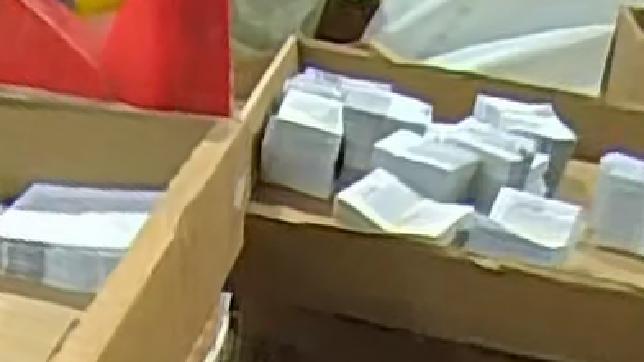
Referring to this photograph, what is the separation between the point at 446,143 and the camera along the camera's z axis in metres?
0.820

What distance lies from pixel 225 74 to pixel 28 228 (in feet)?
0.334

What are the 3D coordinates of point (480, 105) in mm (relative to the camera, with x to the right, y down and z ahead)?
(128, -61, 961)

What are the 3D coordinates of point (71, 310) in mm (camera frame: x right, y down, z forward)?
(-89, 46, 421)

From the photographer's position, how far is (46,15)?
1.626 ft

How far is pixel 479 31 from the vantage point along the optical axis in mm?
1443

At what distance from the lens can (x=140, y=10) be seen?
0.462 meters

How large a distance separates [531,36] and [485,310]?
79.6cm

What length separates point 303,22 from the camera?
146.2 cm

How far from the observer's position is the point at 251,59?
1.378 m

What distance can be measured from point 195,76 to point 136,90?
0.086 feet

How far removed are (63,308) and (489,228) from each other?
36.1 centimetres

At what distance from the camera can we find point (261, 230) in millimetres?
690

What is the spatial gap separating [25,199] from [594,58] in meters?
1.161

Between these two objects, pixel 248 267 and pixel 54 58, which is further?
pixel 248 267

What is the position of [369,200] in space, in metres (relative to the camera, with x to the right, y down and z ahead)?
(0.030, 0.012, 0.744)

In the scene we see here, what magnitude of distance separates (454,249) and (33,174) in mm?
300

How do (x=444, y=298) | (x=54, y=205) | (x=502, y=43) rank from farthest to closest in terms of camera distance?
(x=502, y=43), (x=444, y=298), (x=54, y=205)

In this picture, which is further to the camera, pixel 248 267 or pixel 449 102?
pixel 449 102

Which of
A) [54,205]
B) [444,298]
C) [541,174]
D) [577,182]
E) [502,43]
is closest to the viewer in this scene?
[54,205]

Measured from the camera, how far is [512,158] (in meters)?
0.820

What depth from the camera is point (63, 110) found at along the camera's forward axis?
46.0cm

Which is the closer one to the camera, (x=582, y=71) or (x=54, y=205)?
(x=54, y=205)
